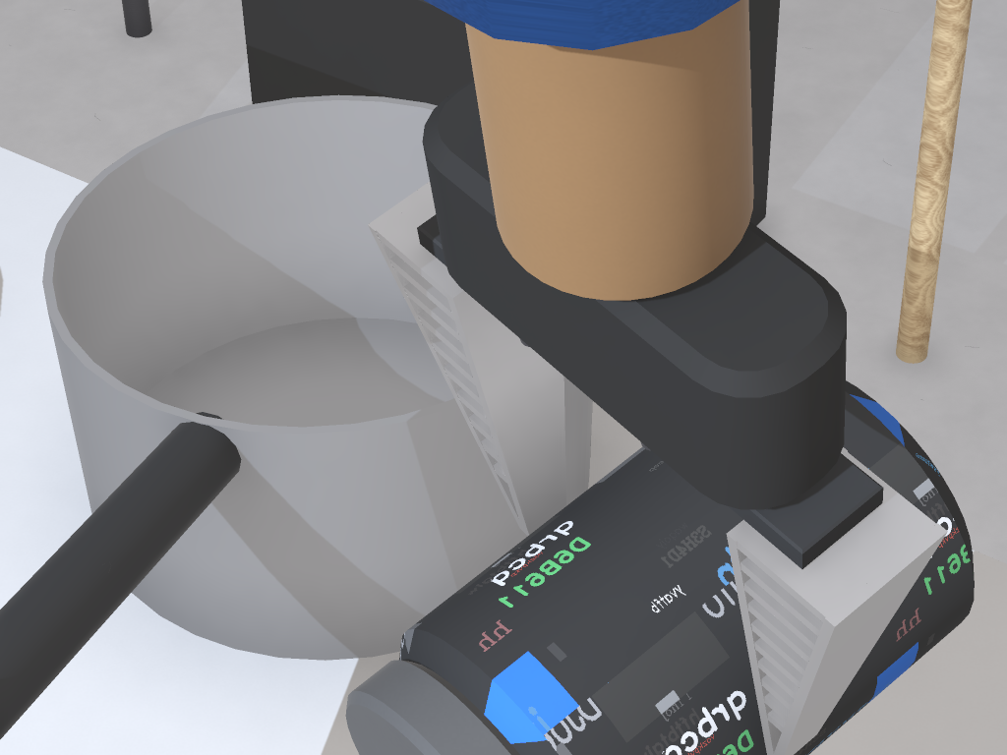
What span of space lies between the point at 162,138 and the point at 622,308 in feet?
1.31

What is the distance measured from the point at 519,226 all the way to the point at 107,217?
393mm

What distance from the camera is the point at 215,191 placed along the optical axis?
2.622ft

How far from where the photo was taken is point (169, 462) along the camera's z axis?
2.132 ft

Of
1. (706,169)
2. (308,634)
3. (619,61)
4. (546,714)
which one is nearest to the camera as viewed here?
(619,61)

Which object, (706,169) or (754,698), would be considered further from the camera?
(754,698)

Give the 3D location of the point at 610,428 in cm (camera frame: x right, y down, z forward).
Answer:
(3.6, 1.7, 80.6)

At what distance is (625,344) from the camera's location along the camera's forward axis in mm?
409

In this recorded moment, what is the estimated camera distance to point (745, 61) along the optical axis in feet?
1.24

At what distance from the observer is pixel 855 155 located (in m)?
2.36

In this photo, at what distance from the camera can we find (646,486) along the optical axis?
1.702 ft

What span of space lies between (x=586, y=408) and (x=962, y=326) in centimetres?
146.2

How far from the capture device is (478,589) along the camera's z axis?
514mm

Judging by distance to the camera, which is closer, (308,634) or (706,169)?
(706,169)

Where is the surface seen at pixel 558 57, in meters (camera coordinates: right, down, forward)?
(0.008, -0.048, 0.356)

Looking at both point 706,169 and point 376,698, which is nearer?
point 706,169

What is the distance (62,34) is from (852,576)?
223.8cm

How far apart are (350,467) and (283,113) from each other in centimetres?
16.6

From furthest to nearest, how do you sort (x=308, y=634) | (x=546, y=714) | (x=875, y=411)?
(x=308, y=634) > (x=875, y=411) > (x=546, y=714)

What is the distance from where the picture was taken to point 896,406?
2069 millimetres

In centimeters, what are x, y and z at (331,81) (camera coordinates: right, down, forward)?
(-13.4, -23.2, 185.5)

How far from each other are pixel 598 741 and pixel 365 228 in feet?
1.20

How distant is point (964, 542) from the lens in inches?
20.56
